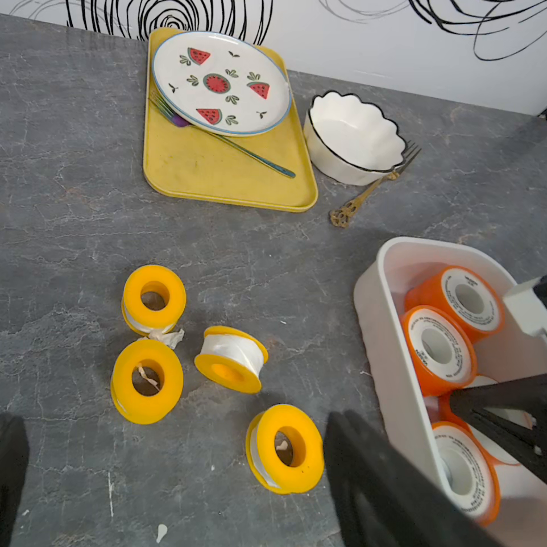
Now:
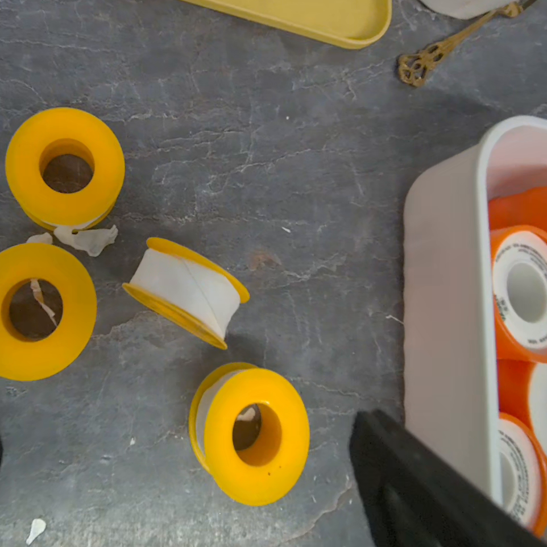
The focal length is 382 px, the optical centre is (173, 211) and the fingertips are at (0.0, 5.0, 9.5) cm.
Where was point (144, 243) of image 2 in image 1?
[200, 337]
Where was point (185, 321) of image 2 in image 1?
[234, 377]
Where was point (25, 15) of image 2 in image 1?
[116, 220]
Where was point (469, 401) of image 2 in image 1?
[414, 419]
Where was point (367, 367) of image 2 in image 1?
[355, 407]
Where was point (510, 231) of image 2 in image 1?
[416, 308]
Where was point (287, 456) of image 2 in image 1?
[311, 459]
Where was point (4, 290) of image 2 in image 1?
[132, 367]
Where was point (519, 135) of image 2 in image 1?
[399, 248]
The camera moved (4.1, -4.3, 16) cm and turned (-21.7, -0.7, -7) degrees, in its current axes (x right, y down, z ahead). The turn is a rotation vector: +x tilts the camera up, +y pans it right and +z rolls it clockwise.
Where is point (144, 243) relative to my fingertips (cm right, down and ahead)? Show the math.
Match in image 1: (200, 337)
Lens distortion: small
With the camera's turn undone = (200, 337) rotated by (21.7, 0.7, 7) degrees = (197, 191)
Shift in x = 197 − 144 = 53 px
Pixels from centre = 197 − 173 = 24 px
Depth = (focal length × move right − pixels from centre × move ahead) ÷ shift = (382 × 4.1 − 24 × 16) ÷ 53 = (1566.2 − 384) ÷ 53 = 1182.2 ÷ 53 = 22.3 cm
Right of the camera ≈ -1.7 cm
Down from the camera ≈ 1.7 cm
From the fingertips = (right, down, depth) − fingertips = (-1.7, 1.7, 22.3) − (0.0, 5.0, 9.5) = (-1.7, -3.3, 12.8) cm
Between the fingers? no
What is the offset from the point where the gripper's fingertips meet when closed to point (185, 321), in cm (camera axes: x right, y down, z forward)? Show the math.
Match in image 1: (234, 377)
Lens distortion: small, but non-square pixels can throw off triangulation
Estimated depth ≈ 17.9 cm
Right of the camera ≈ 0.6 cm
Down from the camera ≈ 4.8 cm
From the fingertips = (right, down, depth) − fingertips = (0.6, 4.8, 17.9) − (0.0, 5.0, 9.5) = (0.6, -0.2, 8.4) cm
Between the fingers? no
